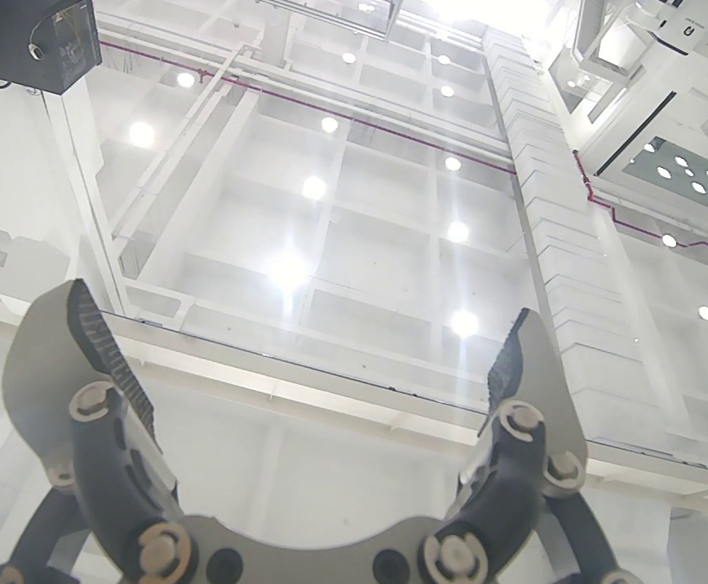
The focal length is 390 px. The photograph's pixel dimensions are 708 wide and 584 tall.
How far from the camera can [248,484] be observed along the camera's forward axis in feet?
8.79

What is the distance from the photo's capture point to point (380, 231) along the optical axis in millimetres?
4014

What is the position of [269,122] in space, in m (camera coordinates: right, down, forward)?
(-0.947, -1.908, 4.298)

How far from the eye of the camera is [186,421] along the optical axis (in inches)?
109.64

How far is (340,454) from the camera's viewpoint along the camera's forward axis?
299.6 centimetres

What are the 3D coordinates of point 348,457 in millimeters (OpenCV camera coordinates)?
(-41, 1277, 3004)

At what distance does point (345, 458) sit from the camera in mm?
3000

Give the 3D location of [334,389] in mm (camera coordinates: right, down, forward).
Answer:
(-131, 660, 2653)

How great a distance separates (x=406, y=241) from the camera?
13.283 ft

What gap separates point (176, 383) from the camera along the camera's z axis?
279.8 centimetres

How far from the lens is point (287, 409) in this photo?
2886mm

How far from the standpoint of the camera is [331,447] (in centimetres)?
300.1
